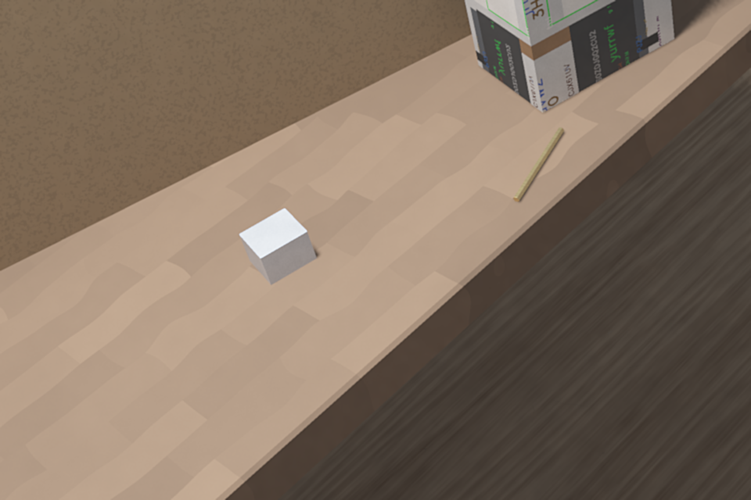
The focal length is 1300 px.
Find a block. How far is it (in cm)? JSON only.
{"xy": [278, 246], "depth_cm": 66.7}
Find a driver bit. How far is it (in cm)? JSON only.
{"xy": [538, 165], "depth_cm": 69.3}
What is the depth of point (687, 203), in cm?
156.6
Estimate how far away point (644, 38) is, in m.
0.738
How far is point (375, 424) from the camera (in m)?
1.424
